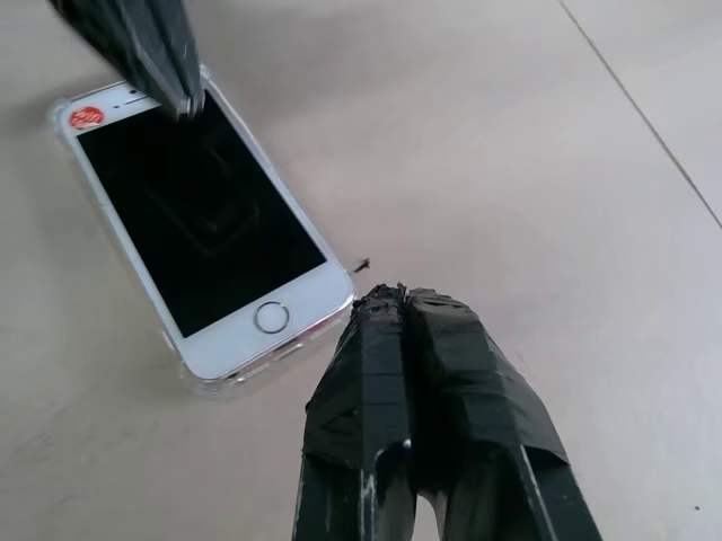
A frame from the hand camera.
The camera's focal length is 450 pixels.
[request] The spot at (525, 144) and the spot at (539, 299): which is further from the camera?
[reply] spot at (525, 144)
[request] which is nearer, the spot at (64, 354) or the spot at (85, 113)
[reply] spot at (64, 354)
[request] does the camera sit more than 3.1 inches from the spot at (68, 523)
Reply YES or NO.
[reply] YES
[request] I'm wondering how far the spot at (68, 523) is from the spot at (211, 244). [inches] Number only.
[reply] 3.4
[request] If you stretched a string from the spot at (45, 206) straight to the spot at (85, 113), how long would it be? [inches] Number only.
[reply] 1.5
